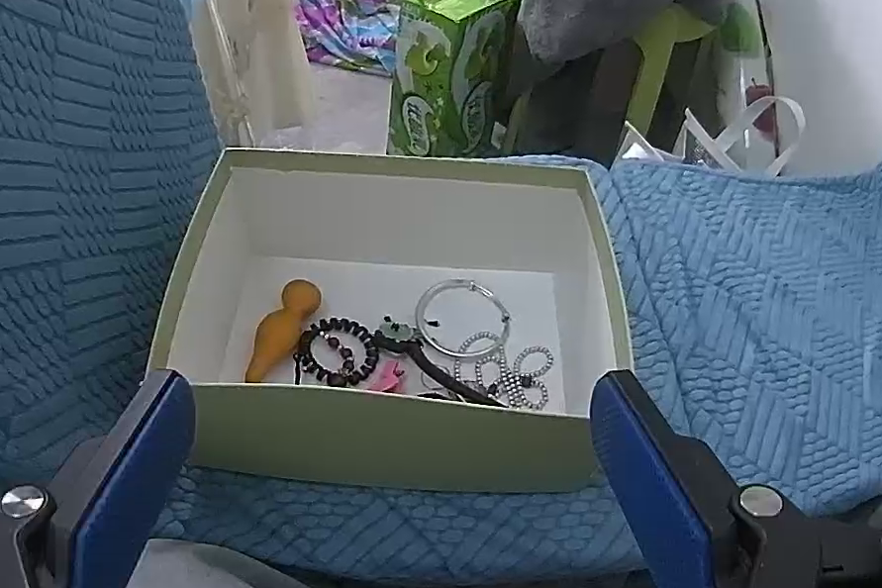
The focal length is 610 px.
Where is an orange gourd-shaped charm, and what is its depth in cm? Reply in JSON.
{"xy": [280, 331], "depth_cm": 39.7}
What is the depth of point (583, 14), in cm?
81.2
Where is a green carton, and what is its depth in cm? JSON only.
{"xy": [455, 18], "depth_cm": 88.2}
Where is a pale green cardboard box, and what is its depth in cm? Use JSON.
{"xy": [351, 223], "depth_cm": 43.4}
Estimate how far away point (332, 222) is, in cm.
43.5
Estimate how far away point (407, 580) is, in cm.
31.5
